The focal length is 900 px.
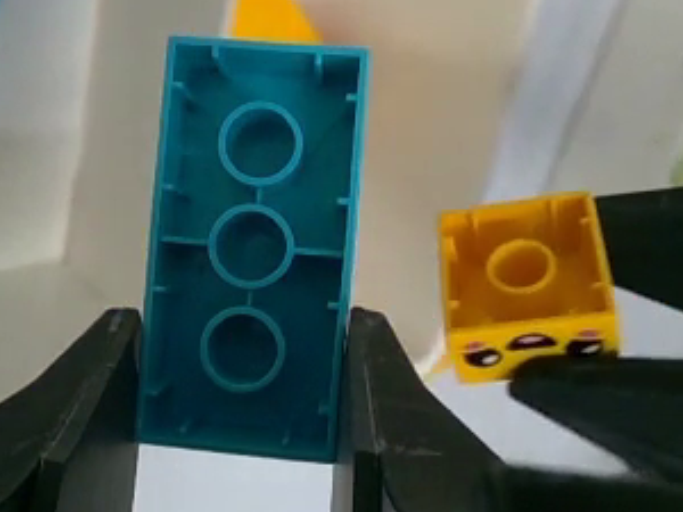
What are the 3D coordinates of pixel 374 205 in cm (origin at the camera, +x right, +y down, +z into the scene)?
(1.0, -1.7, 29.8)

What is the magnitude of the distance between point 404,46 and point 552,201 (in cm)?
11.6

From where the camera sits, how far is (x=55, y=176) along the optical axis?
0.272m

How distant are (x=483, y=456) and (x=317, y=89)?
72 mm

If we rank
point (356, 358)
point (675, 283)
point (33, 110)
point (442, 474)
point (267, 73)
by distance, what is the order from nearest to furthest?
point (442, 474), point (356, 358), point (267, 73), point (675, 283), point (33, 110)

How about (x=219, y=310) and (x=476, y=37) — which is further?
(x=476, y=37)

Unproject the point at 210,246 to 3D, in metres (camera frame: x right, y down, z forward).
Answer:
(-0.020, -0.001, 0.135)

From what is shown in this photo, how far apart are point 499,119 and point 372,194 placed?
5.2cm

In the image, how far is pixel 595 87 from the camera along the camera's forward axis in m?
0.461

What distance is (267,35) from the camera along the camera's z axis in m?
0.267

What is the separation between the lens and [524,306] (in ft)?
0.573

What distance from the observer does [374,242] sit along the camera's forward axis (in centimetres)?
29.9

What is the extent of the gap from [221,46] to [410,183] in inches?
6.09

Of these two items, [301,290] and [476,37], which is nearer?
[301,290]

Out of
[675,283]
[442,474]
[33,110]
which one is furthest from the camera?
[33,110]

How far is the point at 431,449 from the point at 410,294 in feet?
0.660

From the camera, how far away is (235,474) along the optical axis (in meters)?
0.391

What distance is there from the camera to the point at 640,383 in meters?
0.168

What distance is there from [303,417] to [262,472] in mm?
279

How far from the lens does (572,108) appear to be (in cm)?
46.4

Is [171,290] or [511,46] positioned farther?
[511,46]

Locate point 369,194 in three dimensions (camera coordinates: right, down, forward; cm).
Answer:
(0.9, -2.0, 29.9)

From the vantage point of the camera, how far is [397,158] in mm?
290
